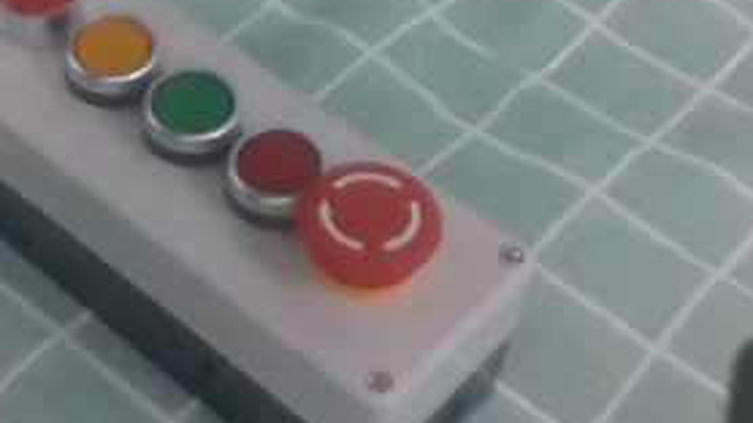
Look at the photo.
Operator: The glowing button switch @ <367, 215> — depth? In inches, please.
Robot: approx. 17.6 inches
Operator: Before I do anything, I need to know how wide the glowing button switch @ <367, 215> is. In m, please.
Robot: approx. 0.037 meters
